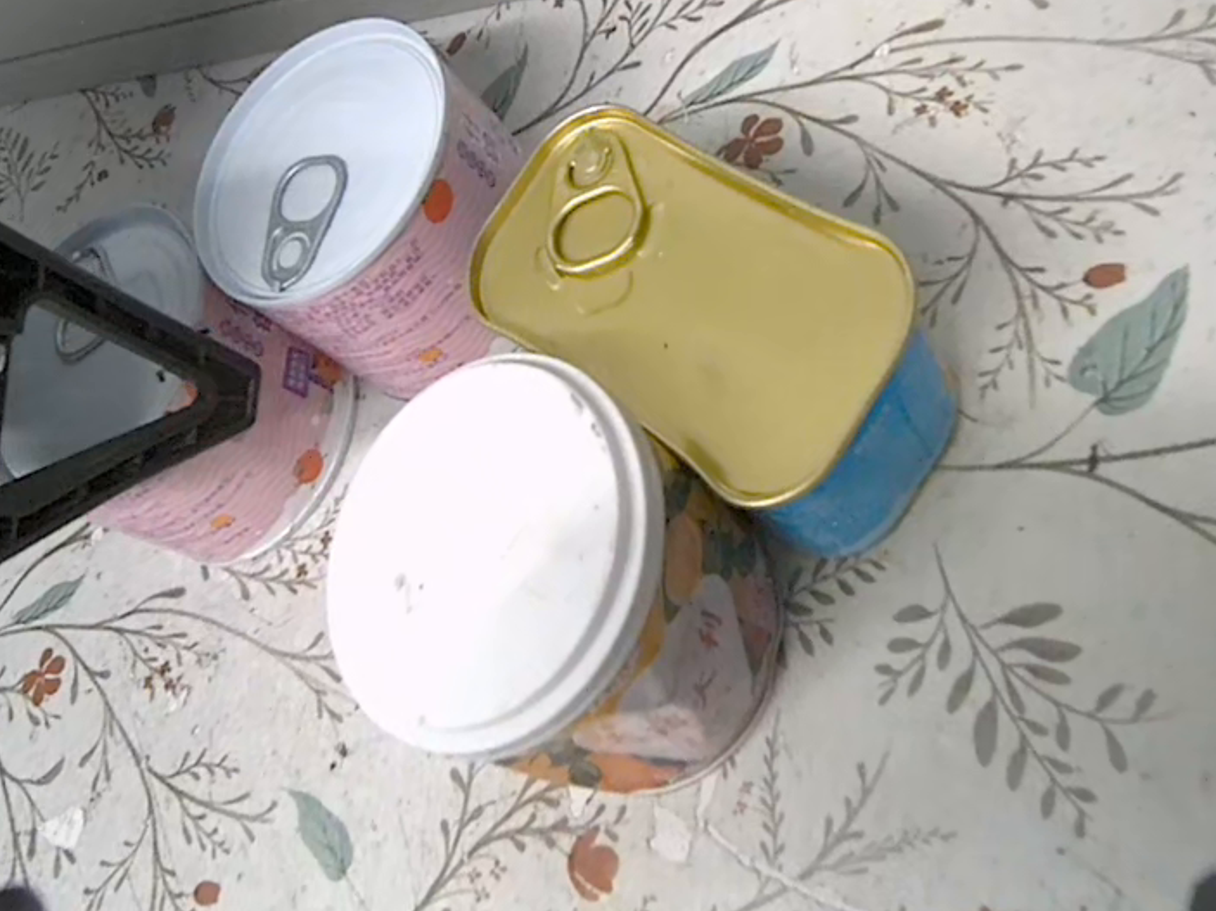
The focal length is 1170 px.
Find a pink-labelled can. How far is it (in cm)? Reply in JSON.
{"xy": [355, 165], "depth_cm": 27.8}
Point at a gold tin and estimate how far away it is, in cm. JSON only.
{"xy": [736, 308], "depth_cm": 22.8}
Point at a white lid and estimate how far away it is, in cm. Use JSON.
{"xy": [493, 554], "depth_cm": 19.8}
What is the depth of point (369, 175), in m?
0.274
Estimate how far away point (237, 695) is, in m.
0.306
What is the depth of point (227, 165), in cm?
30.0
